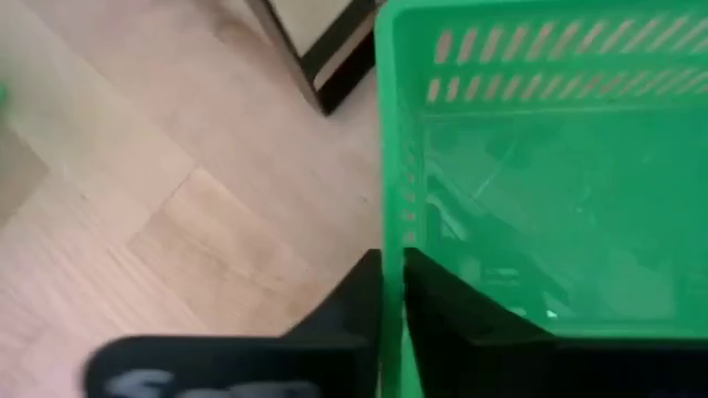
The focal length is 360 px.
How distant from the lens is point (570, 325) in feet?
0.421

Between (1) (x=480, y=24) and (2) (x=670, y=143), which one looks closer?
(1) (x=480, y=24)

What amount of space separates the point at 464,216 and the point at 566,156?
0.044 m

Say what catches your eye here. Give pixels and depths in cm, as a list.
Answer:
- green basket (553,199): 13.1 cm

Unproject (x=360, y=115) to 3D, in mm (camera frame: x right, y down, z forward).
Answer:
(2, -34, 145)

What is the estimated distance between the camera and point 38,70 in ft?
0.528

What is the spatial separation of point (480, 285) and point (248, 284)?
90mm

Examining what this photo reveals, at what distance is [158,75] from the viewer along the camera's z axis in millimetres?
155

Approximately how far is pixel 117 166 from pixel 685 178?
8.81 inches

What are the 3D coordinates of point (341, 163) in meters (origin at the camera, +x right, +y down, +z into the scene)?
(-0.006, -0.015, 0.145)

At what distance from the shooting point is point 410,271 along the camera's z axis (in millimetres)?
89

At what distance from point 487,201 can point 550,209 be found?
0.023m

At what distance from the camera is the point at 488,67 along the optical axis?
11.1cm

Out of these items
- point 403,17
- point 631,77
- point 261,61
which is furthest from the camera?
point 261,61

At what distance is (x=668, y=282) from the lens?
0.126 meters

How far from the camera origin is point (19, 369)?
0.150 m

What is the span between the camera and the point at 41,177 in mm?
157

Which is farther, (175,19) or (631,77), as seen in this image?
(175,19)
